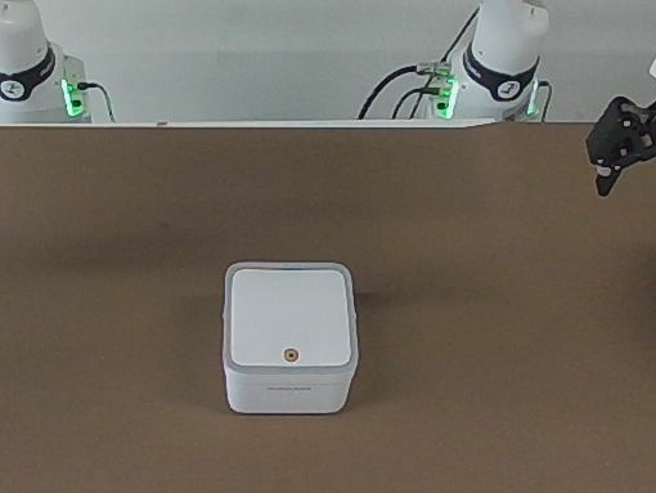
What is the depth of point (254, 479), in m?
0.903
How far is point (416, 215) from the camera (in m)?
1.143
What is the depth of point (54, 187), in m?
1.163
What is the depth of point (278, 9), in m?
1.824
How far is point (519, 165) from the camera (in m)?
1.196
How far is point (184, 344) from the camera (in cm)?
101.0
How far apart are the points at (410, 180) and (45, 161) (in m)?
0.550
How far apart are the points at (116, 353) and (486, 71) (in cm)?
77.0
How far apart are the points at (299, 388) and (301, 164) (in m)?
0.427
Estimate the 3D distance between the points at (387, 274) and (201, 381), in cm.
29.8
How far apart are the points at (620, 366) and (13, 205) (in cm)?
85.2
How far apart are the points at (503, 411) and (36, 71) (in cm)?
88.7
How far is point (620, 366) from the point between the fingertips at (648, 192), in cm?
32.5
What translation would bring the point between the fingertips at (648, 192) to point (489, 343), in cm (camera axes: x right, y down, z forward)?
-7.6, 16.5, 26.9
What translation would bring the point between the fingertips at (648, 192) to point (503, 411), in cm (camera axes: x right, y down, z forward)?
-7.4, 24.4, 21.4
